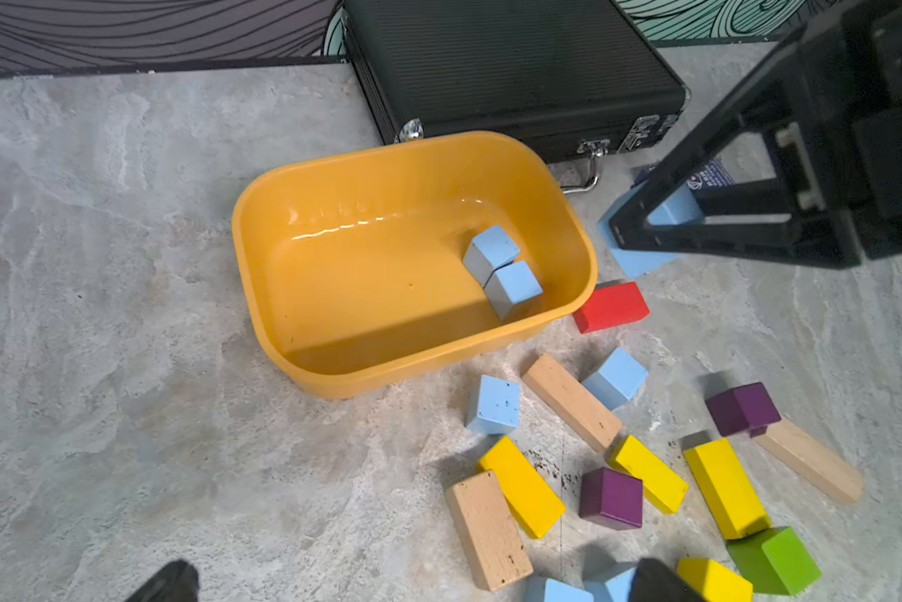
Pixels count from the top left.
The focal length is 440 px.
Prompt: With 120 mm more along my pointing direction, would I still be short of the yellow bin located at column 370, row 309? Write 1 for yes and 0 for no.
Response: 1

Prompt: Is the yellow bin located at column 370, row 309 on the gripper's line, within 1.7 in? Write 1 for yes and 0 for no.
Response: 0

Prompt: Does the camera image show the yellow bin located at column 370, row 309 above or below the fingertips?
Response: above

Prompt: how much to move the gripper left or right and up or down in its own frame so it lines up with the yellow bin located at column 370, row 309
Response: 33 mm to the left / 58 mm down

